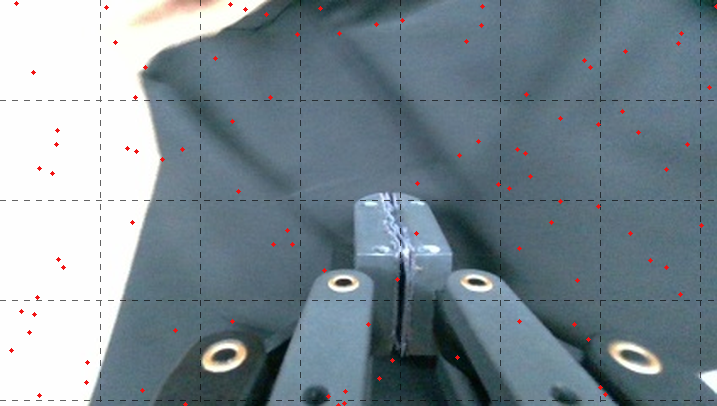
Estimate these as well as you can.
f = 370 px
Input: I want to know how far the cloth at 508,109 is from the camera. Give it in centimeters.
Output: 15
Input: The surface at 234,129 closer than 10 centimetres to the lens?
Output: no
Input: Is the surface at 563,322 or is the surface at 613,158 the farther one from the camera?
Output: surface at 613,158
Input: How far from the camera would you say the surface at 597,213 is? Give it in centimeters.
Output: 13
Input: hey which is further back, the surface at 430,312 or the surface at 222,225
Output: surface at 222,225
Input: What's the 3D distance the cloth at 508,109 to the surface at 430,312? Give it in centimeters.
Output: 10
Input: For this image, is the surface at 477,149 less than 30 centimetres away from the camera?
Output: yes
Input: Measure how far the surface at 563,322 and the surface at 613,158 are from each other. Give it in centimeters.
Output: 7
